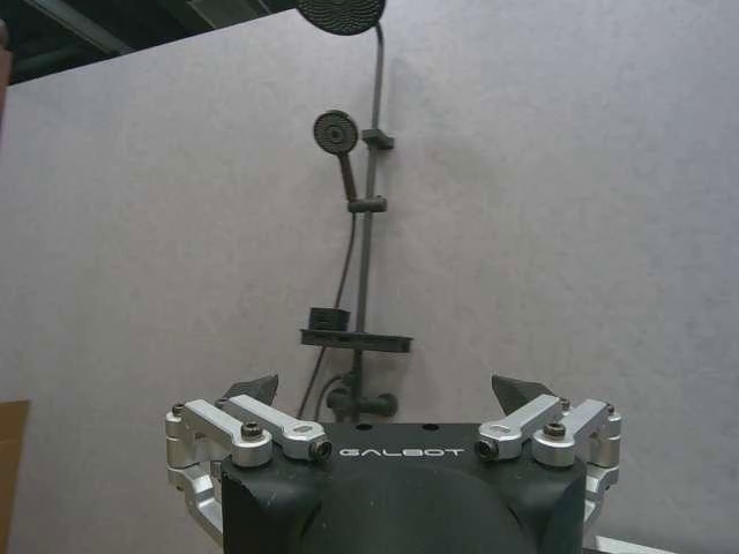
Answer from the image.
What depth would a depth sensor at the camera report for the point at (703, 342)? Answer in cm. A rough figure will do. Just the number. 91
I'd like the distance from the camera to the point at (203, 191). Answer in cm. A rough figure will do. Just the number. 152
What's the camera's distance to the point at (536, 350)? Answer in cm. A rough figure will do. Just the number. 104
the depth at the point at (76, 215)? Answer in cm. A rough figure will do. Just the number. 179
Which is farther from the spot the photo was taken from, the point at (495, 28) or the point at (35, 218)? point at (35, 218)
